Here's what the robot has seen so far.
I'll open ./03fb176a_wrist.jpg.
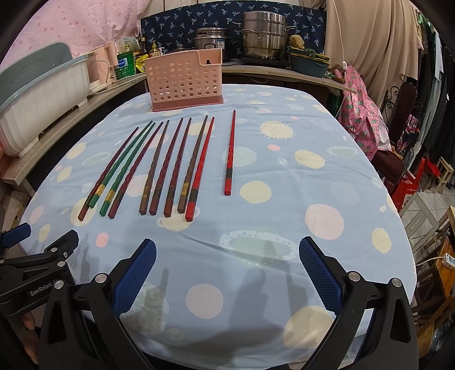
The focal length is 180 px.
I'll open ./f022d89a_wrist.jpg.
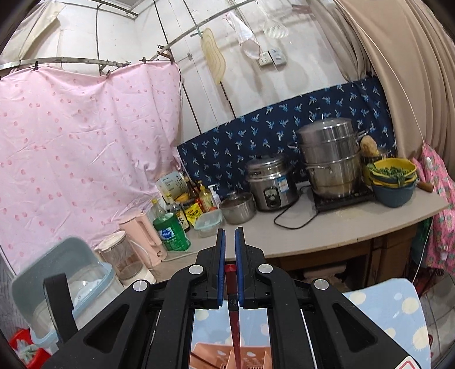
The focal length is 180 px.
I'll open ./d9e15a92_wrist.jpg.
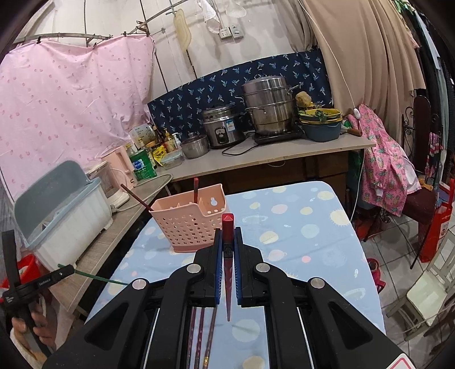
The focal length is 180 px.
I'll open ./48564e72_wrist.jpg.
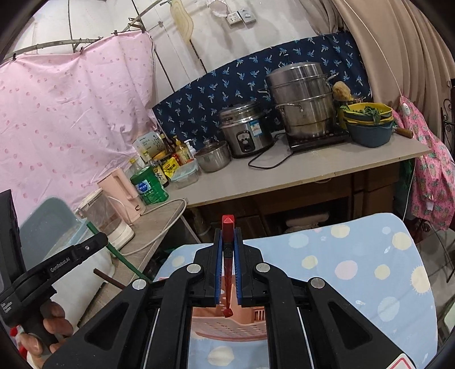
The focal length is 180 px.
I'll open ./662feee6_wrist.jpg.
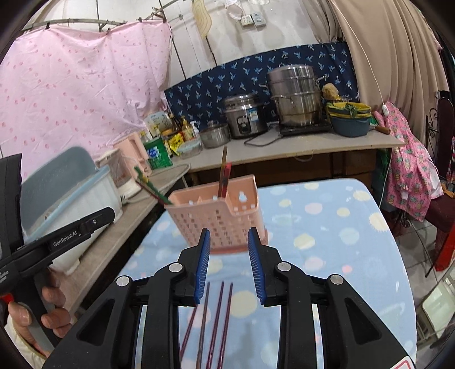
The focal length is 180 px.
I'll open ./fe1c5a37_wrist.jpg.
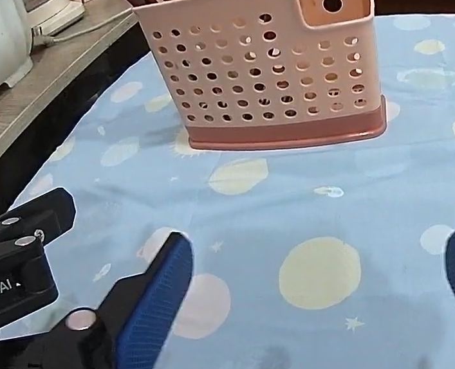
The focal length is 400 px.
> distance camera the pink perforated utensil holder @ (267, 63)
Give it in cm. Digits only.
28.9
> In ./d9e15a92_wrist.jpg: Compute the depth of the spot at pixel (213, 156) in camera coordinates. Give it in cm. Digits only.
102.4
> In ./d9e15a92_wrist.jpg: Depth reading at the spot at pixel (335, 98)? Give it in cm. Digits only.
90.0
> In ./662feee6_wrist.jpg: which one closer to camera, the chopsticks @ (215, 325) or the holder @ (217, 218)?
chopsticks
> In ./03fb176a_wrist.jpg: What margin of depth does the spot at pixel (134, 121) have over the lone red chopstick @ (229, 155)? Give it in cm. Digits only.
11.7
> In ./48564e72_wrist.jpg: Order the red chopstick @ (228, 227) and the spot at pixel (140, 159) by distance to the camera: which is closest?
red chopstick @ (228, 227)
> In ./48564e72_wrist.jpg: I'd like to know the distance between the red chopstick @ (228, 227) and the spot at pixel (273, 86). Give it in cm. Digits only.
72.8
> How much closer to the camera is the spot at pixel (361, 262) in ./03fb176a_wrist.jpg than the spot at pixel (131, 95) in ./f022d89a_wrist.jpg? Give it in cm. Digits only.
78.5
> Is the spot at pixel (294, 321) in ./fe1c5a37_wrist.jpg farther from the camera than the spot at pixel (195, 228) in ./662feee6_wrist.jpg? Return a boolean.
false
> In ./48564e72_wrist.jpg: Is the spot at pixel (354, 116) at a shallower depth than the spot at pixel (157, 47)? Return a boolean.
true
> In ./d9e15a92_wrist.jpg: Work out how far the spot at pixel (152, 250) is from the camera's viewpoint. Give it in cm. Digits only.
49.4
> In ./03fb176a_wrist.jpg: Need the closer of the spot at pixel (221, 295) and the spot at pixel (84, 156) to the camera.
spot at pixel (221, 295)
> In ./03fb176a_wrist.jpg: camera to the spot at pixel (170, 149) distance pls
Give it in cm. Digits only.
25.8
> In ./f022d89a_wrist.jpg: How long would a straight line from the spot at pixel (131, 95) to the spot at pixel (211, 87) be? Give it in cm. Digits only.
55.2
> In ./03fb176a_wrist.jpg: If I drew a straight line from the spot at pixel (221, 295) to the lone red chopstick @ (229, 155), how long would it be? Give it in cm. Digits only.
18.0
